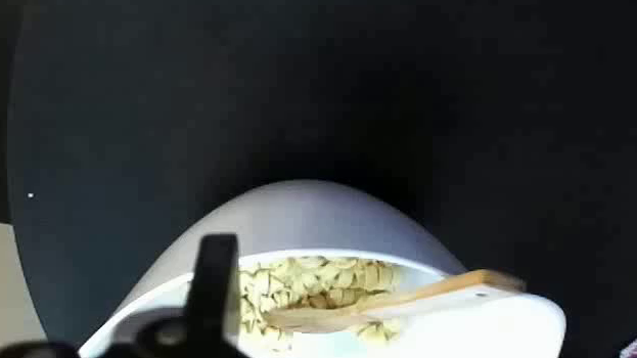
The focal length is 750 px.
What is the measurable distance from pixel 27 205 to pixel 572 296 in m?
0.45

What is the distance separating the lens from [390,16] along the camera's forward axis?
1.589 feet

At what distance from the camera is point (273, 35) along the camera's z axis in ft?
1.61

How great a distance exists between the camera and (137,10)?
1.584 feet

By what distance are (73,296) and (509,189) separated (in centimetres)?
37.1

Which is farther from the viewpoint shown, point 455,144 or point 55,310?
point 55,310

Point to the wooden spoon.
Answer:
[383, 309]

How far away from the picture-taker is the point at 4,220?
3.304 feet

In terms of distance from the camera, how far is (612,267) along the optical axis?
611 mm

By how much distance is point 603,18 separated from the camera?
48.6cm

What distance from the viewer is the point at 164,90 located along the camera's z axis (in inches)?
20.32

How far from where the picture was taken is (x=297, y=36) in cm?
49.2

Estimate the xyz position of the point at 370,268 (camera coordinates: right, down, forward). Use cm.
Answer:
(4.1, 7.0, 58.5)

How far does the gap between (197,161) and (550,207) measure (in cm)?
26.9

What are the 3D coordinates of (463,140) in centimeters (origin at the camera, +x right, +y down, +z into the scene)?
(10.4, -2.7, 53.9)

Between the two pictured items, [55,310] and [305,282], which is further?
[55,310]

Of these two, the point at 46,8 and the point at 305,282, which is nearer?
the point at 46,8

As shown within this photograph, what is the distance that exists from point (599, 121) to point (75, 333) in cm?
47.0
